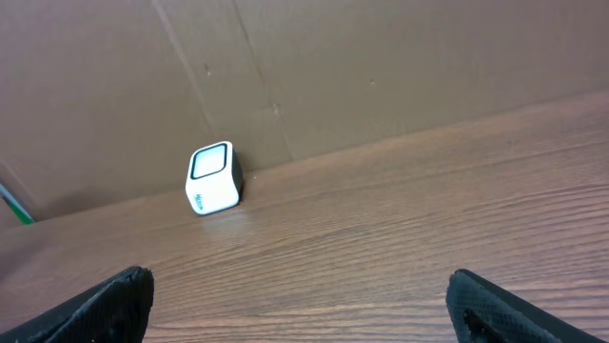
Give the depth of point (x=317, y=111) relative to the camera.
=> 60.3 cm
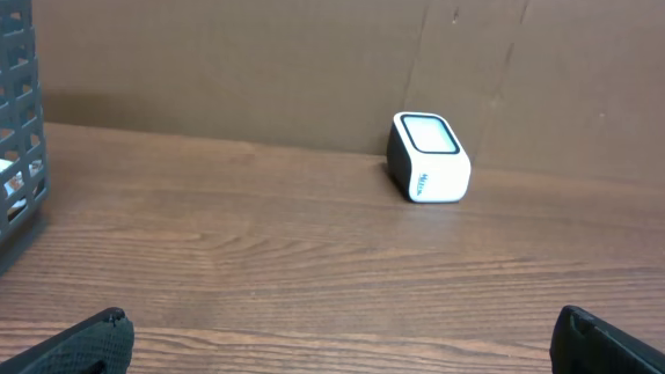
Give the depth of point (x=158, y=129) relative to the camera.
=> 61.8 cm
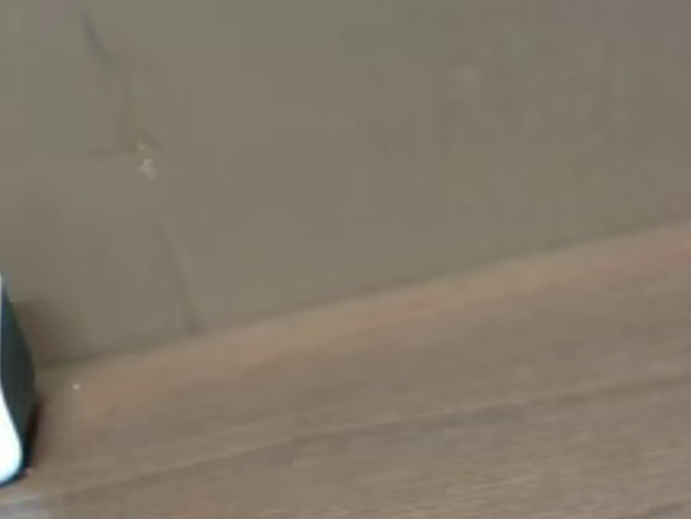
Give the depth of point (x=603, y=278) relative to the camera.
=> 57.3 cm
